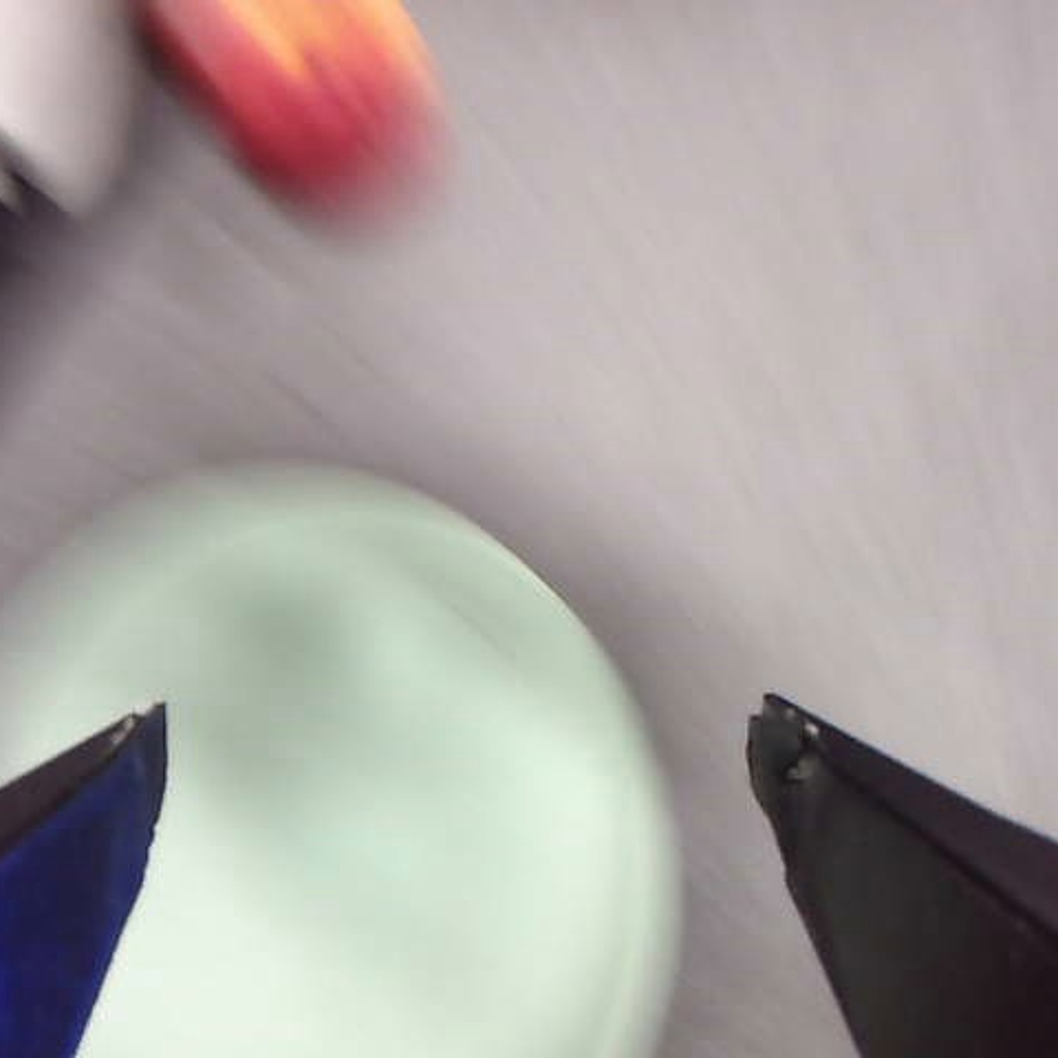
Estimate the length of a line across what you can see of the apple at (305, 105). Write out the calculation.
True size: about 8.1 cm
Edge pixels: (197, 105), (437, 105)
Size in the image = 437 - 197 = 240 px
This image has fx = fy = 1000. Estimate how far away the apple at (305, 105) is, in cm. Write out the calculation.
Depth = focal length * true size / size in the image = 1000 * 8.1 / 240 = 33.8 cm
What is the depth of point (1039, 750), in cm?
25.1
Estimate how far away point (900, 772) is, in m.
0.095
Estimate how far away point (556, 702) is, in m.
0.276
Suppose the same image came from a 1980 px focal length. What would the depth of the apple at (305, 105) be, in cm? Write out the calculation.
Depth = focal length * true size / size in the image = 1980 * 8.1 / 240 = 66.8 cm
